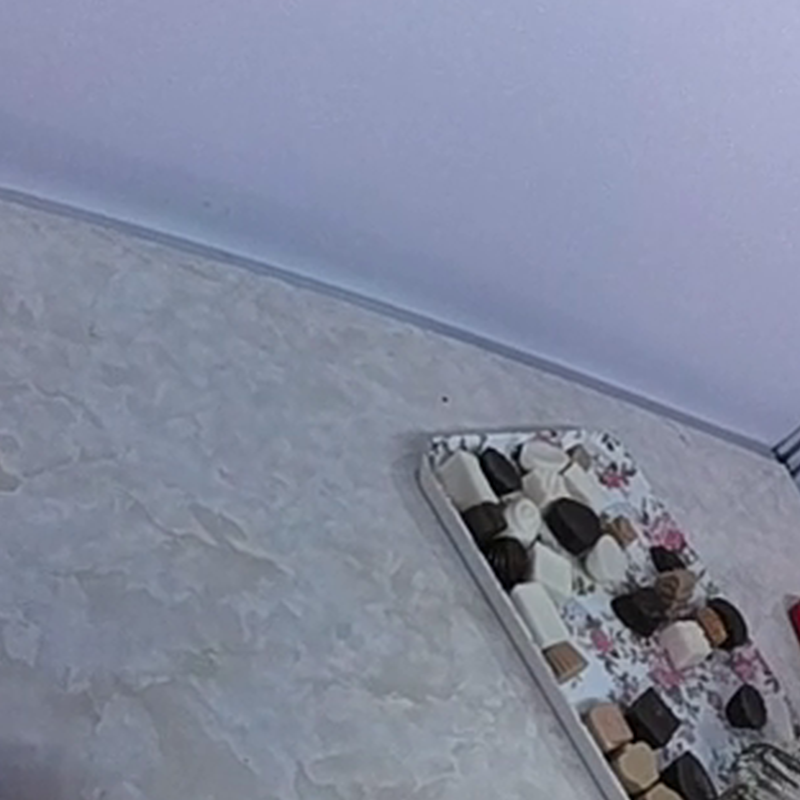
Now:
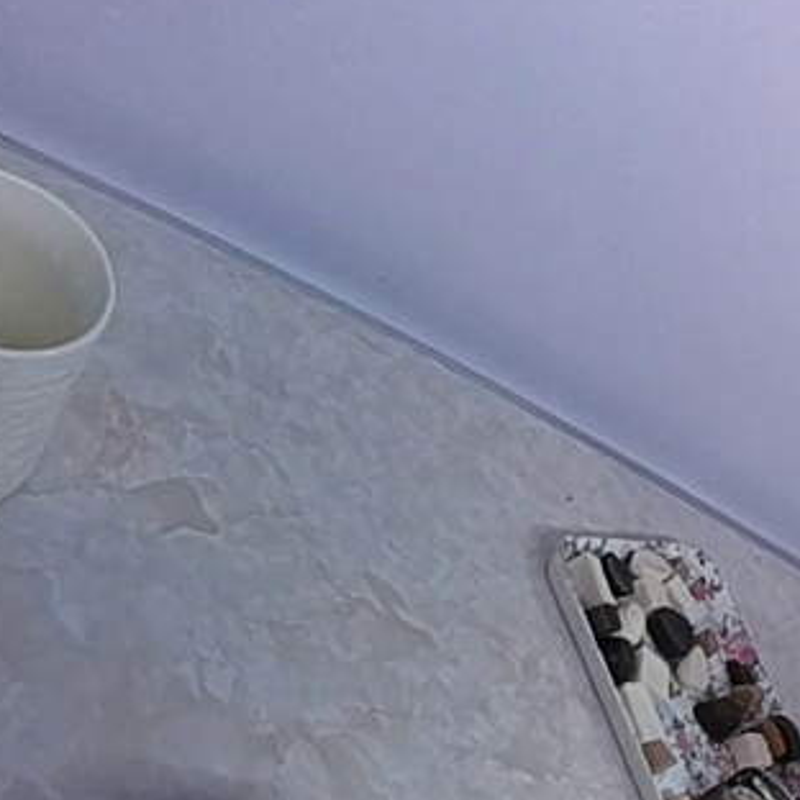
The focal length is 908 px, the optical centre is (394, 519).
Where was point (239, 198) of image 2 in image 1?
[38, 149]
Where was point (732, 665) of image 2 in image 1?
[656, 552]
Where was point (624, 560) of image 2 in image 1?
[510, 455]
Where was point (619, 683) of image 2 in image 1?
[509, 586]
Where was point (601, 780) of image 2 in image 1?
[500, 695]
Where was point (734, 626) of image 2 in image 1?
[655, 510]
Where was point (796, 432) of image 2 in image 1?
[699, 297]
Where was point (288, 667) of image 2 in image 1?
[102, 618]
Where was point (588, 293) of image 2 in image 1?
[431, 181]
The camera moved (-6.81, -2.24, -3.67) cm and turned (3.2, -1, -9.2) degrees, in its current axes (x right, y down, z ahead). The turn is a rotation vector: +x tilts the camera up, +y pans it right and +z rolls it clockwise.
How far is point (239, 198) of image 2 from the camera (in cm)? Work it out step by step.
Same point in image 1: (38, 149)
Lens distortion: too large to triangulate
Depth by eye ≈ 51.1 cm
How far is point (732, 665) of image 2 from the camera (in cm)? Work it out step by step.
Same point in image 1: (656, 552)
Lens distortion: too large to triangulate
Depth by eye ≈ 61.9 cm
